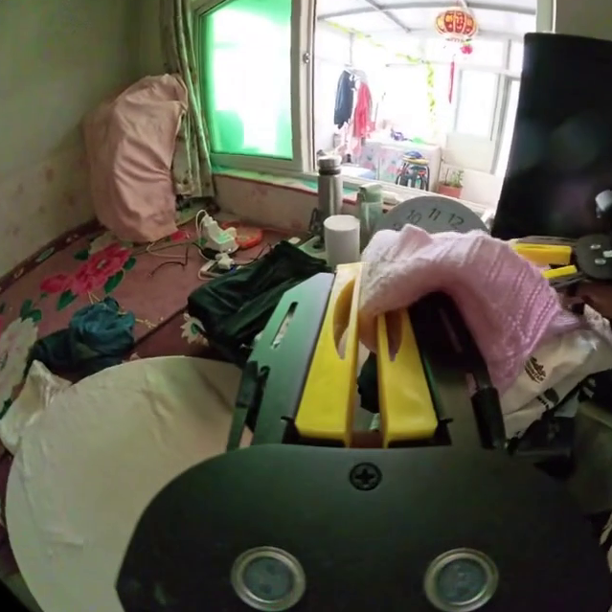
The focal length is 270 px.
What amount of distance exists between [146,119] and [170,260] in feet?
3.445

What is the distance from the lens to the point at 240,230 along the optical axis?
6.128 feet

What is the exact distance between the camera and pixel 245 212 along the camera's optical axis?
2040mm

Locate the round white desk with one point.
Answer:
(97, 434)

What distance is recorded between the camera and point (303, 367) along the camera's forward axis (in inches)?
3.16

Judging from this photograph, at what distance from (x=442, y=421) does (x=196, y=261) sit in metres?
1.708

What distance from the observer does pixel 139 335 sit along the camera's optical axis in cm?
110.2

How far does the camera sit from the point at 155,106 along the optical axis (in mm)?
1467

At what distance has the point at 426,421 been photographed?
0.204ft

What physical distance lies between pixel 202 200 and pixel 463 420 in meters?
2.411

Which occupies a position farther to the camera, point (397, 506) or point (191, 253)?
point (191, 253)

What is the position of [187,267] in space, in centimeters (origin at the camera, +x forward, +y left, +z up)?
(153.9, 71.2, 20.7)

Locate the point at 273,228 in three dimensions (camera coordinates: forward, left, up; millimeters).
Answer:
(1924, 250, 557)

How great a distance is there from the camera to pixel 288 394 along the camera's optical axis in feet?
0.245

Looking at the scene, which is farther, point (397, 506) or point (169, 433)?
point (169, 433)

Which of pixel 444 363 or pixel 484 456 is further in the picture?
pixel 444 363

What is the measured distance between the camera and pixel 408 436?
62 millimetres

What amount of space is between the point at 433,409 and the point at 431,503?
0.027 m
